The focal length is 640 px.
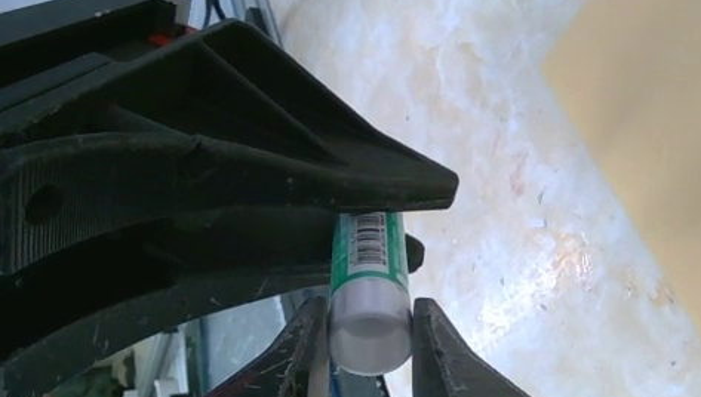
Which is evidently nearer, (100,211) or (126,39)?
(100,211)

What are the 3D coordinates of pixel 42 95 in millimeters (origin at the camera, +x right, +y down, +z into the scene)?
(-57, -19, 122)

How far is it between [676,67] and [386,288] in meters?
0.135

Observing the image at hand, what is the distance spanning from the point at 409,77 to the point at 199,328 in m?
0.524

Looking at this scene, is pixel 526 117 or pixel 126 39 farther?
pixel 526 117

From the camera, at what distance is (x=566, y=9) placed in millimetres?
255

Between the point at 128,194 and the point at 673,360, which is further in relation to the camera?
the point at 673,360

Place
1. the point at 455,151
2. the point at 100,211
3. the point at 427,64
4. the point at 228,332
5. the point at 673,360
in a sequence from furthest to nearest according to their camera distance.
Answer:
the point at 228,332, the point at 427,64, the point at 455,151, the point at 673,360, the point at 100,211

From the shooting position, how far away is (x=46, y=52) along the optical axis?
0.458 ft

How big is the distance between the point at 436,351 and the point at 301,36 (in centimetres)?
44.4

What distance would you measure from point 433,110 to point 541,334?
5.33 inches

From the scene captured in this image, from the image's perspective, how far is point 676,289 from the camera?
20.7 centimetres

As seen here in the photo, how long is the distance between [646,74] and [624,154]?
0.095ft

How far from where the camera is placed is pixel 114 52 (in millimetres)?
162

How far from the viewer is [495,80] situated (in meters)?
0.297

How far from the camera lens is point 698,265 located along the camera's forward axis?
0.200 meters

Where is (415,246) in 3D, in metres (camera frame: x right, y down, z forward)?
(0.021, 0.015, 0.202)

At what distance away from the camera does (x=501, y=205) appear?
29.1cm

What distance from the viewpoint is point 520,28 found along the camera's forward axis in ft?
0.922

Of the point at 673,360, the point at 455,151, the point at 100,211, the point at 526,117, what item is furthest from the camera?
the point at 455,151

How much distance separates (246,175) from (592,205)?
15.2 centimetres

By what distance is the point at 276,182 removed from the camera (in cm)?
14.9

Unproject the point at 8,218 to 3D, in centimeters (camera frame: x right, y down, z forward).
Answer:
(-5.5, 0.3, 10.7)
